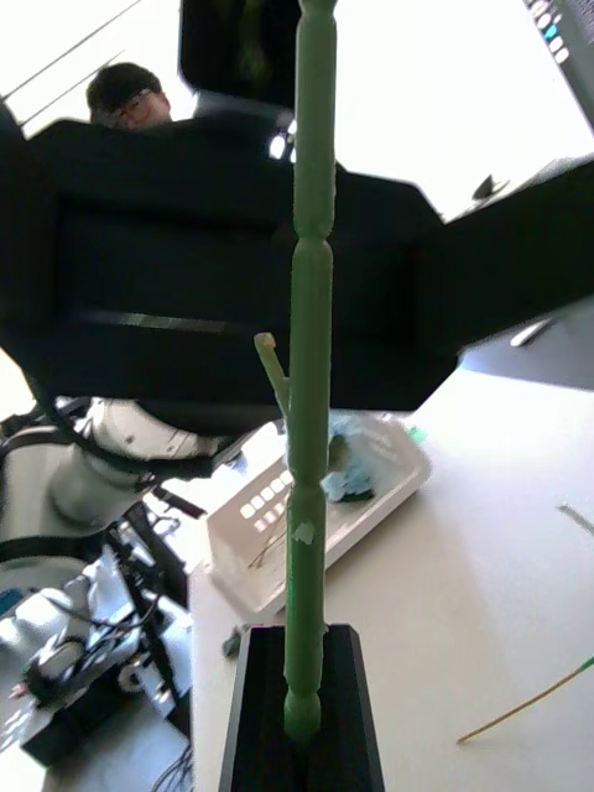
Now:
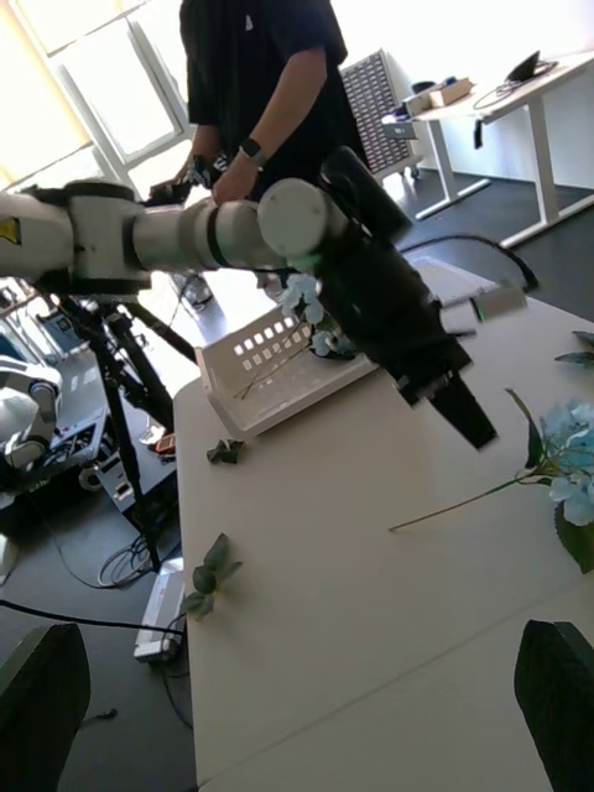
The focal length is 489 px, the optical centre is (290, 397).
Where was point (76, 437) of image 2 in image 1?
[115, 629]
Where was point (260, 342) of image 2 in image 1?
[269, 497]
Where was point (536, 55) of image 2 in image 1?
[490, 176]
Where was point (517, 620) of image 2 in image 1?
out of view
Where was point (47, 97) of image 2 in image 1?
hidden
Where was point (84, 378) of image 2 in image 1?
hidden
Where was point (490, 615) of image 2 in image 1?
out of view
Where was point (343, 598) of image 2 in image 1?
out of view
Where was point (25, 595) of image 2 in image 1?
out of view
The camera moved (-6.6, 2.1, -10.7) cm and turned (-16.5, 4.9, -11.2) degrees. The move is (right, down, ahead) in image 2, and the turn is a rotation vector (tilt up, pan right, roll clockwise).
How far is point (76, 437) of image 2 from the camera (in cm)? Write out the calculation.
In image 1: (115, 629)
Lens distortion: small
Without the rotation = (115, 629) rotated by (16.5, -4.9, 11.2) degrees = (55, 440)
Parallax in x = 55 - 76 = -21 px
Pixels from centre = 55 - 290 = -235 px
Depth = (focal length * move right - pixels from centre * move ahead) / parallax = (489 * (-6.6) - (-235) * (-10.7)) / (-21) = (-3227.4 - 2514.5) / (-21) = -5741.9 / (-21) = 273.4 cm
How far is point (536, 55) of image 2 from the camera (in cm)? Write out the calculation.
In image 1: (490, 176)
Lens distortion: too large to triangulate
Depth by eye: about 228.3 cm
